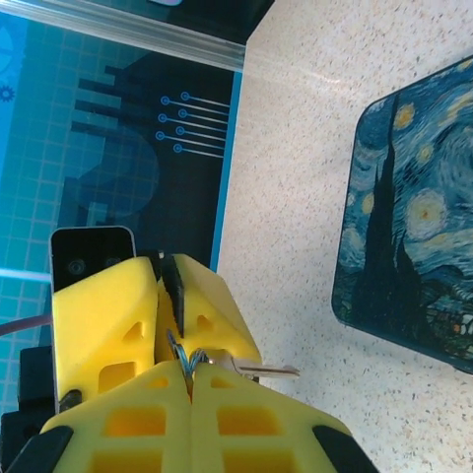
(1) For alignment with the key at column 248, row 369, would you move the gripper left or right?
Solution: Confirmed: right.
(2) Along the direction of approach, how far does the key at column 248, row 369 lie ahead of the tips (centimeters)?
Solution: About 2.0 centimeters, forward only.
